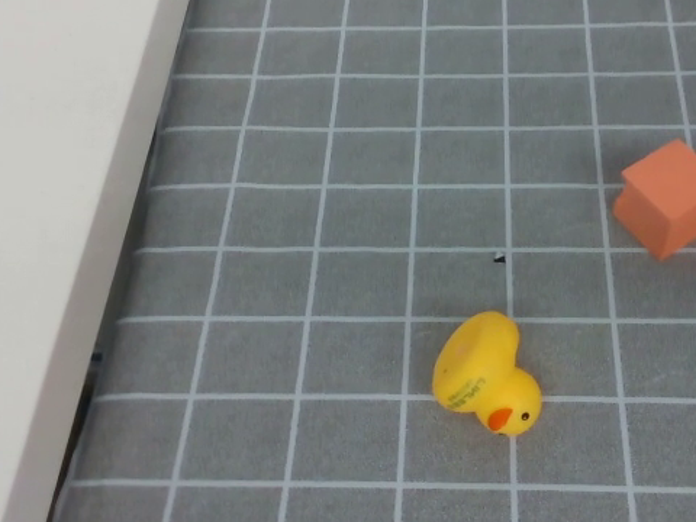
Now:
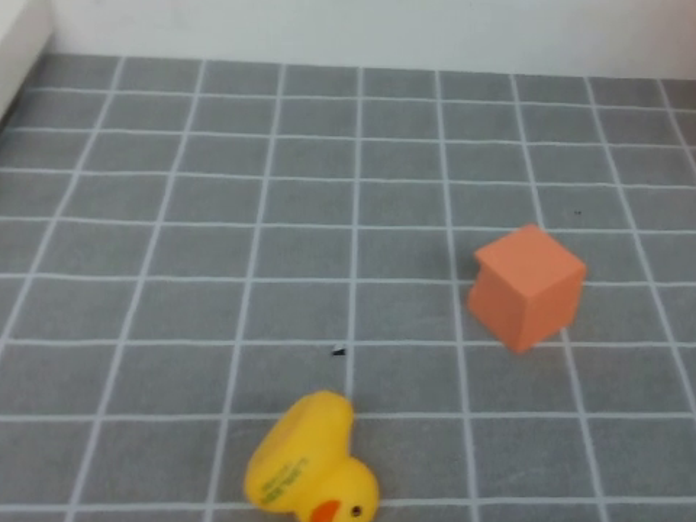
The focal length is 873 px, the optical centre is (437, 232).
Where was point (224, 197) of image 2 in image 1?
[385, 100]
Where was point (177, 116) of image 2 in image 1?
[334, 9]
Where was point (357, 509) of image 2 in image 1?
[526, 415]
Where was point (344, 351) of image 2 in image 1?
[504, 258]
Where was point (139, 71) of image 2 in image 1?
out of view
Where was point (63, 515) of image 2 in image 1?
[291, 402]
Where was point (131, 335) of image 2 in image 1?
[322, 243]
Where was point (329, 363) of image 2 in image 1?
[491, 269]
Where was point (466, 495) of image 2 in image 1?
[614, 394]
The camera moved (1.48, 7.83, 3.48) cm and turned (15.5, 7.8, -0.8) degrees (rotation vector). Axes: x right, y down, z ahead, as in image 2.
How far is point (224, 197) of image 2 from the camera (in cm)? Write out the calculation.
Match in image 1: (385, 100)
Lens distortion: small
Corrected for the turn = (385, 100) rotated by (-15.5, -7.8, 0.8) degrees = (264, 336)
Disparity in y = 336 - 197 = 139 px
Pixels from centre = 336 - 232 = 104 px
Depth = (focal length * move down - pixels from centre * move ahead) / disparity = (873 * 7.83 - 104 * 3.48) / 139 = (6835.59 - 361.92) / 139 = 6473.67 / 139 = 46.6 cm
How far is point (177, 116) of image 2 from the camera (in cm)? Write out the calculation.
Match in image 1: (334, 9)
Lens distortion: small
Corrected for the turn = (334, 9) rotated by (-15.5, -7.8, 0.8) degrees = (217, 245)
Disparity in y = 245 - 116 = 129 px
Pixels from centre = 245 - 232 = 13 px
Depth = (focal length * move down - pixels from centre * move ahead) / disparity = (873 * 7.83 - 13 * 3.48) / 129 = (6835.59 - 45.24) / 129 = 6790.35 / 129 = 52.6 cm
